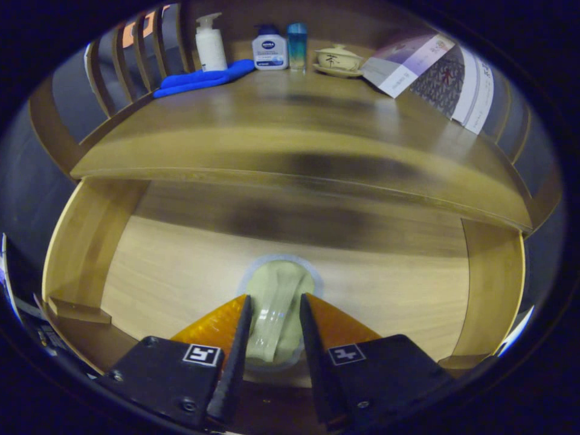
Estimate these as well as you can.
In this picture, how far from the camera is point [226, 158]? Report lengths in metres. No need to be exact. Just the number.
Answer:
0.10
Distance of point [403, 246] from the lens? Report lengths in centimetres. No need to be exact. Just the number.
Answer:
19
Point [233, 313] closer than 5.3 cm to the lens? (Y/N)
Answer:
N
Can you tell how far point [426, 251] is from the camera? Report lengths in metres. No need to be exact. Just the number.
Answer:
0.19
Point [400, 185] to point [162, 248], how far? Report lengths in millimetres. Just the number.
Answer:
230
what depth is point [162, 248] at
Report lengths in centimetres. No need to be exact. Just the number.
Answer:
18
